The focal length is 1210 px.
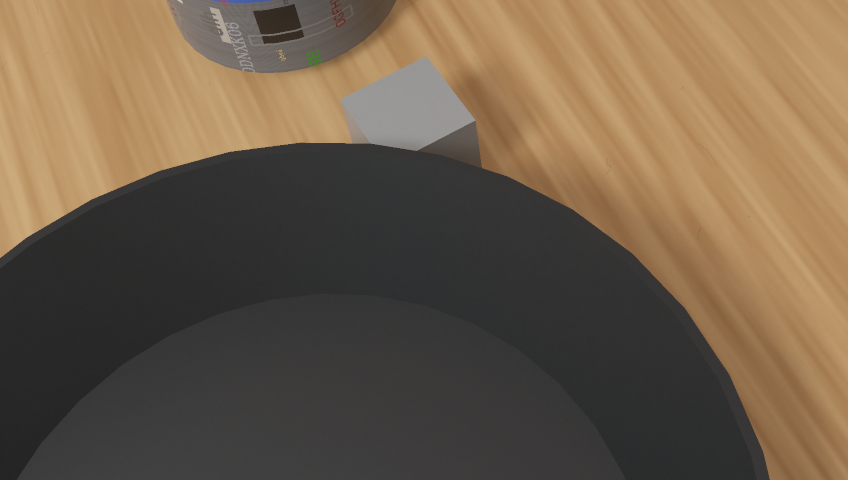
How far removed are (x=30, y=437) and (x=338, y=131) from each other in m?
0.14

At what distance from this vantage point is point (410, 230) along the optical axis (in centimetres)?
35.2

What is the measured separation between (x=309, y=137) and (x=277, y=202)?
0.189 feet

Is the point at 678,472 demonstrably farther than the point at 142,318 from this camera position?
No

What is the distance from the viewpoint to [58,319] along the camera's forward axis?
13.79 inches

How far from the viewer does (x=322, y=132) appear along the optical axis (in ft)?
1.34

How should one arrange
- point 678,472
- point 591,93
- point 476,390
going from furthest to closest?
point 591,93 → point 476,390 → point 678,472

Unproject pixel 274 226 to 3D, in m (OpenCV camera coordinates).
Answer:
(-0.044, -0.004, 0.359)

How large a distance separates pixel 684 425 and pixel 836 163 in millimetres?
119

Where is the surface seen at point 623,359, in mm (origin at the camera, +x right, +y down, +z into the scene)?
(53, 32, 322)

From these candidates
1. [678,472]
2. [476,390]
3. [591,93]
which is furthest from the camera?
[591,93]

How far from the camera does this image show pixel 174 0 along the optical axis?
1.331ft

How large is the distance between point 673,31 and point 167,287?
191 millimetres

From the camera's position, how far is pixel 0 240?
0.40 metres

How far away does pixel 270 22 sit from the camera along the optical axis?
39.5 centimetres

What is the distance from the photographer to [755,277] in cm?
35.9

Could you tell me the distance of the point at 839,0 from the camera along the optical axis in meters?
0.41

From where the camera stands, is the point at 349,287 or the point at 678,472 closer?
the point at 678,472

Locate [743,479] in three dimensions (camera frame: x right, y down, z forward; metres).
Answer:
(0.075, 0.056, 0.284)

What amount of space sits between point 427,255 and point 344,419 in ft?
0.17

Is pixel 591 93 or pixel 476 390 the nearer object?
pixel 476 390

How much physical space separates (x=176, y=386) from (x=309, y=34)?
126 mm

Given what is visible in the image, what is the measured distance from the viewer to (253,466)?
341 mm
